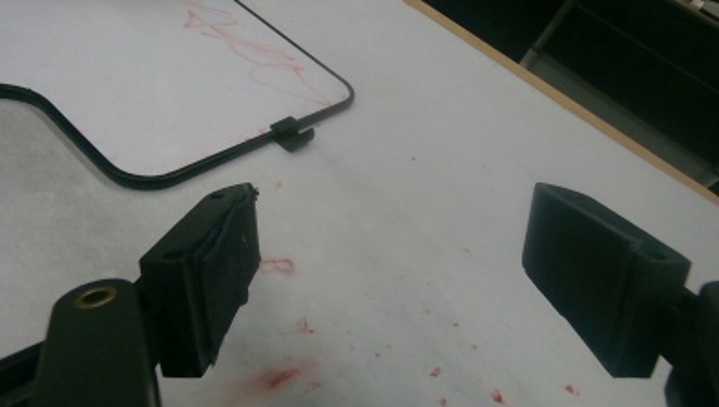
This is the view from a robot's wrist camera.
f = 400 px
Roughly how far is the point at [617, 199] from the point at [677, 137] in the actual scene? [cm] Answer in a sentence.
The point at [617, 199] and the point at [677, 137] are 153.0 cm apart.
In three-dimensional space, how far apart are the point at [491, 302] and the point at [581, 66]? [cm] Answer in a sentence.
The direct distance between the point at [491, 302] and the point at [581, 66] works out to 168.1 cm.
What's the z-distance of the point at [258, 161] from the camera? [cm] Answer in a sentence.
The camera sees the point at [258, 161] at a depth of 20.0 cm.
